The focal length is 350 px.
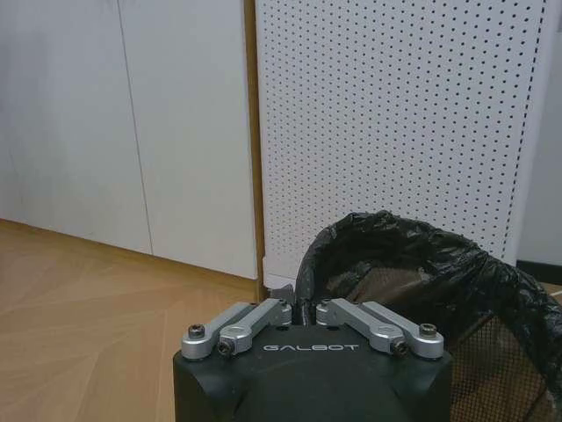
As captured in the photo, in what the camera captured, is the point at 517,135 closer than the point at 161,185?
Yes

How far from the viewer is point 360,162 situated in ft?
2.40

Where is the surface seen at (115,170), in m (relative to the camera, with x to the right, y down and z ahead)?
(-0.524, -0.147, 1.083)

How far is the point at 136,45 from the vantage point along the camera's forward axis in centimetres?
91.7

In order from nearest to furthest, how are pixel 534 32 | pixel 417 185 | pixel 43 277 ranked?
pixel 534 32, pixel 417 185, pixel 43 277

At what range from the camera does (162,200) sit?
3.358ft

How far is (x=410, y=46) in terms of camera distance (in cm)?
63.0

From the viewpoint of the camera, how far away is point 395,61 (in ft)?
2.13

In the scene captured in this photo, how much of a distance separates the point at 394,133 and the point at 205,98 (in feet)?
1.54

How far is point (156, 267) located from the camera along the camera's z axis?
45.39 inches

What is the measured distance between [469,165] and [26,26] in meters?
1.35

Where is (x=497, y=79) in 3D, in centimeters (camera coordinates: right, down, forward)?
(36.2, -23.1, 57.6)

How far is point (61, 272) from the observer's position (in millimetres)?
1142

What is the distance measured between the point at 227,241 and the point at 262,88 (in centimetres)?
40.7

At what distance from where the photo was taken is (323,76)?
725 mm

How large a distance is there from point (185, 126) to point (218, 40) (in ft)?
0.76

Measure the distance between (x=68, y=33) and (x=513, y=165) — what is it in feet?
3.97

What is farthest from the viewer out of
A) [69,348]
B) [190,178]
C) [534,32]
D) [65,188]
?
[65,188]

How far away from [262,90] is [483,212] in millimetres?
531

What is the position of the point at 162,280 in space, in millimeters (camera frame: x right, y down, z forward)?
(-373, 199, 1073)

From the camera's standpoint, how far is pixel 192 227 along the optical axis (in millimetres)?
995

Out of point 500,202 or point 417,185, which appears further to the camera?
point 417,185

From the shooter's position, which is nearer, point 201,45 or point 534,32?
point 534,32
